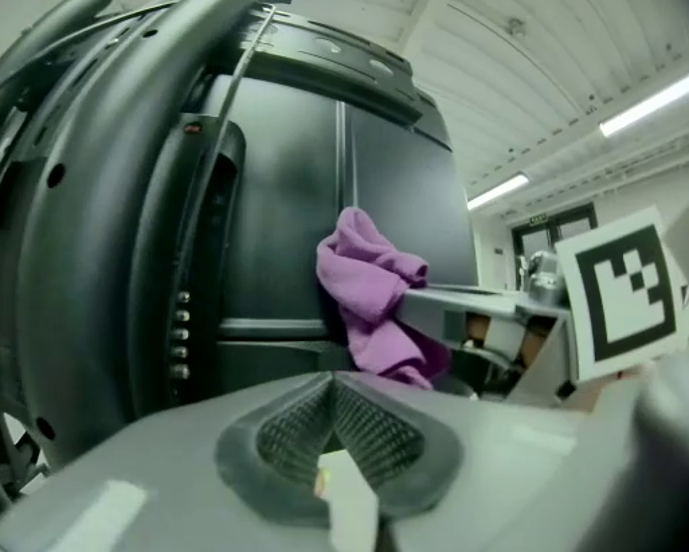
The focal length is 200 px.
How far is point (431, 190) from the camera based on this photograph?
0.972ft

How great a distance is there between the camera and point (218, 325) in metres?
0.14

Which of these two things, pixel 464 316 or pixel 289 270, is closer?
pixel 464 316

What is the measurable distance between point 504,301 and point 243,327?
0.629ft

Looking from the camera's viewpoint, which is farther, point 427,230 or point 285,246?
point 427,230

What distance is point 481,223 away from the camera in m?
3.25

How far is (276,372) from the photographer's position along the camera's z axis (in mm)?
154

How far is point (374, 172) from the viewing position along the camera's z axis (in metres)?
0.25

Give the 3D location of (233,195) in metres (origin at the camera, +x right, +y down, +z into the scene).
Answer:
(-0.101, -0.075, 0.162)

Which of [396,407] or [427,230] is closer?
[396,407]

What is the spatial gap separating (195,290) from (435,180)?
0.36 metres

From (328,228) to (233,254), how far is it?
9.8 cm

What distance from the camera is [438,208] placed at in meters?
0.30

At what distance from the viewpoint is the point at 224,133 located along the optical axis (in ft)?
0.49

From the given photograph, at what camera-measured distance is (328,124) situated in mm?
229

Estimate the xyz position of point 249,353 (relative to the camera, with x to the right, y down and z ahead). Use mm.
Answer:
(-76, 64, 148)

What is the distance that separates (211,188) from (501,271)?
437.4 centimetres

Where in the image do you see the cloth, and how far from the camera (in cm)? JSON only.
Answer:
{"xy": [370, 298], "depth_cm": 15.0}
